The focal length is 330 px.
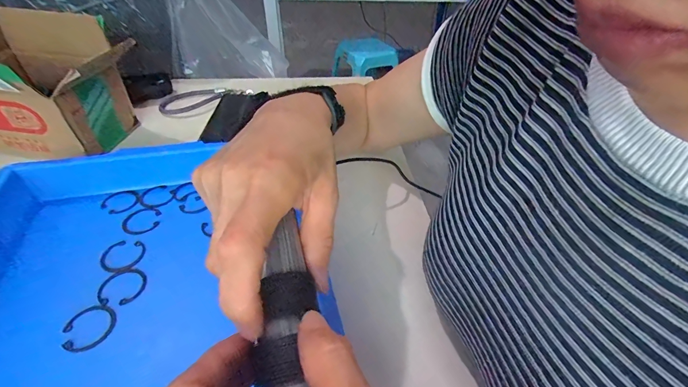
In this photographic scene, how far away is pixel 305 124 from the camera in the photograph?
0.687 feet

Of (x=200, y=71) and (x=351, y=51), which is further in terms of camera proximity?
(x=351, y=51)

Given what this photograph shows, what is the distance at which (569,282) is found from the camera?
154 mm

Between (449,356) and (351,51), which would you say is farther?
(351,51)

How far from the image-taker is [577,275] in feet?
0.494

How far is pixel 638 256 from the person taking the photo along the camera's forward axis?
131 millimetres

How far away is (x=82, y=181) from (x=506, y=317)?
1.350 feet

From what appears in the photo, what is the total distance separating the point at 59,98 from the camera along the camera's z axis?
35.0 cm

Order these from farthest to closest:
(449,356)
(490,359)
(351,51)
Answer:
(351,51)
(449,356)
(490,359)

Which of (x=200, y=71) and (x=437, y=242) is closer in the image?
(x=437, y=242)

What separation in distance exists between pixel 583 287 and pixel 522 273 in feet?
0.109

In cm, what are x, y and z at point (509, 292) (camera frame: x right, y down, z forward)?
(9.3, 5.6, 18.7)

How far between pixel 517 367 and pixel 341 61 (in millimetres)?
1753

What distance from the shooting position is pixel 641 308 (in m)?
0.131

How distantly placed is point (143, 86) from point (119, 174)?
24.6 centimetres

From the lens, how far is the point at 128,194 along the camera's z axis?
373 millimetres

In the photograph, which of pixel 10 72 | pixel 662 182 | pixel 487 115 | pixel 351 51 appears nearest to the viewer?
pixel 662 182

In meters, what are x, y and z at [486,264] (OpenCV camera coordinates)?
(0.088, 0.044, 0.205)

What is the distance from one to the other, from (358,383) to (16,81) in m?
0.421

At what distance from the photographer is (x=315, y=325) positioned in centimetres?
14.7

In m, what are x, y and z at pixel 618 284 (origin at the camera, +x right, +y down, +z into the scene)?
(0.114, 0.038, 0.137)

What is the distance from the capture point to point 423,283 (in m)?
0.305

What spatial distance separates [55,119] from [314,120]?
1.098 feet
